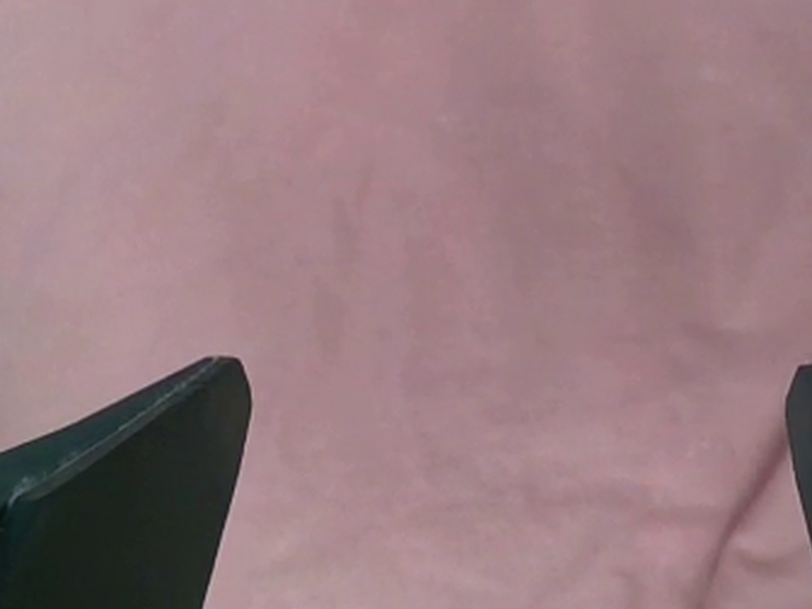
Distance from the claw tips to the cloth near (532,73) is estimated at 16 cm.
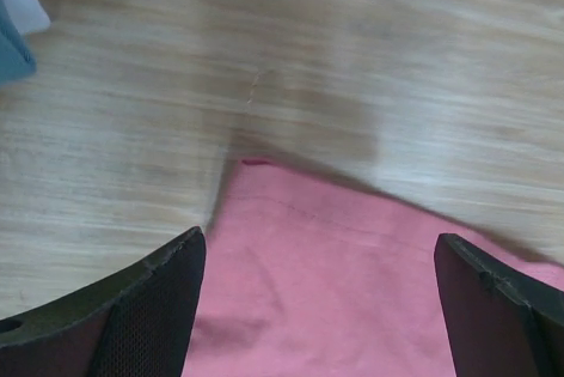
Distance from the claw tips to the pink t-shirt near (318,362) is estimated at 9 cm.
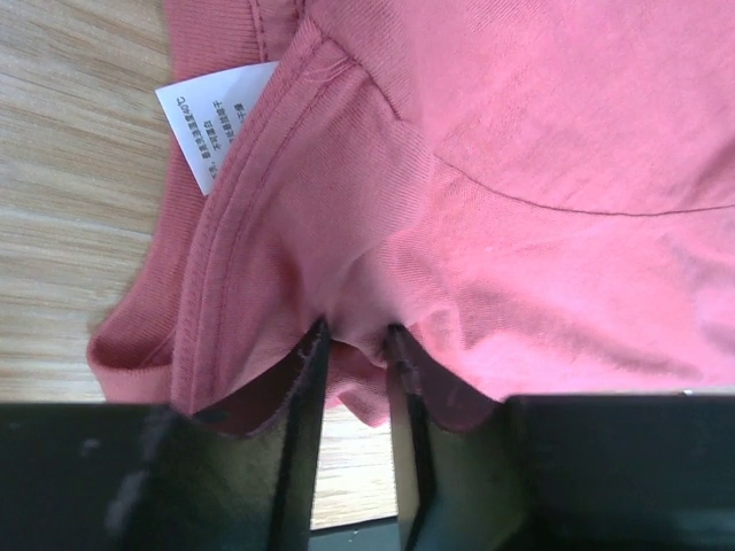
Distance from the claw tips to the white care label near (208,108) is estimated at 8 cm.
